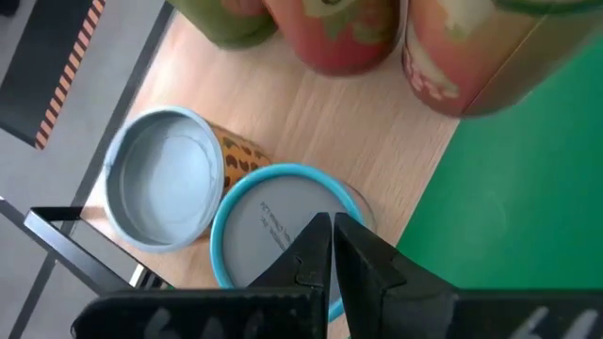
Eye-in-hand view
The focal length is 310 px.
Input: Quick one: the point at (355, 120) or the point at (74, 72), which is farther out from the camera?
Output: The point at (74, 72)
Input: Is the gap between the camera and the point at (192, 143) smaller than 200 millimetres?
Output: Yep
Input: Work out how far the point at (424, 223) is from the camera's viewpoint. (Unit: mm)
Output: 284 millimetres
